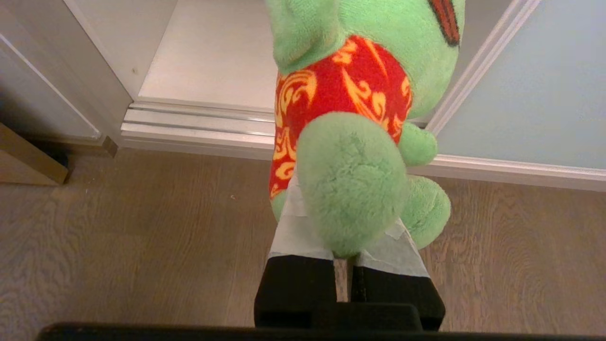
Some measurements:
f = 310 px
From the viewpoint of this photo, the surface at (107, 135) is 29.4 in away.
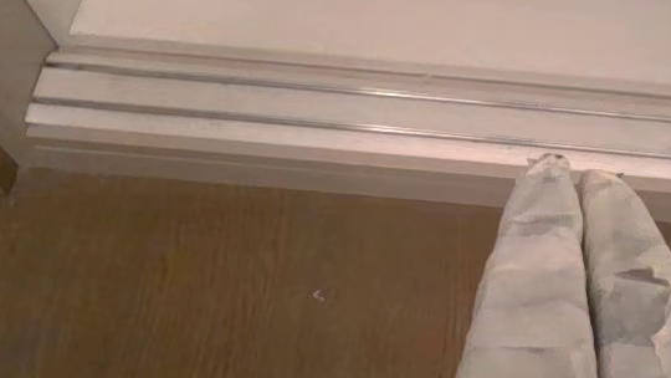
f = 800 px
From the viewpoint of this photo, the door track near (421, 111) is 30.2 in away.
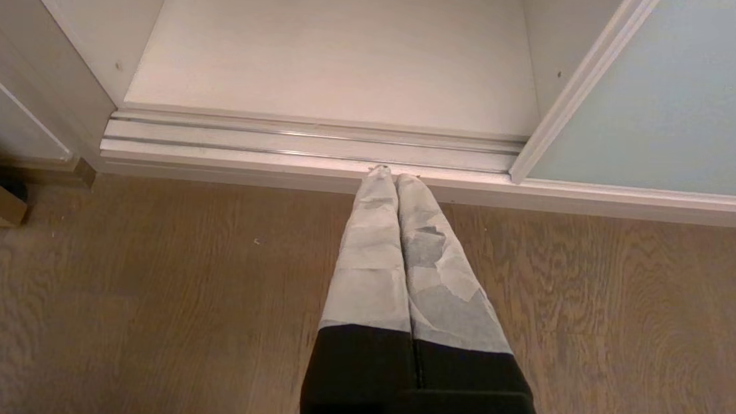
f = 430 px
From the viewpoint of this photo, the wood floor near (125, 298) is 27.3 in away.
